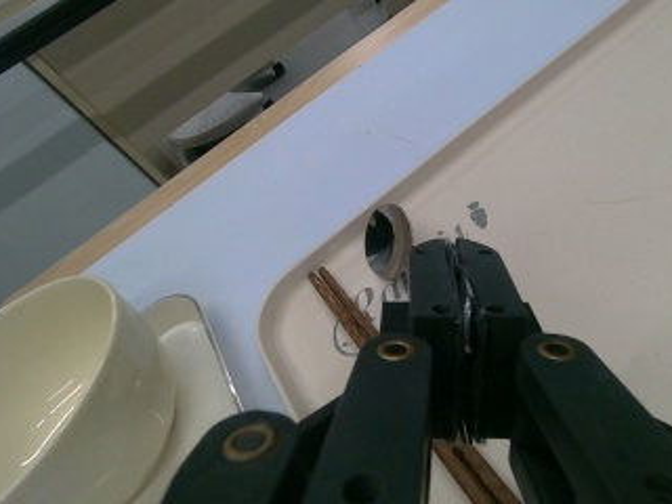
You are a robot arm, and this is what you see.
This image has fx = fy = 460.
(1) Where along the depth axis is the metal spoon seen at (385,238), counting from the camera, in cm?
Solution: 22.3 centimeters
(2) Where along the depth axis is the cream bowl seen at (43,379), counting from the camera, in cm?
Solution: 23.3 centimeters
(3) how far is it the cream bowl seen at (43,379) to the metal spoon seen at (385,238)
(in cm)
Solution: 19.2 centimeters
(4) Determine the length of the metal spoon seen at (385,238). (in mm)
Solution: 37 millimeters
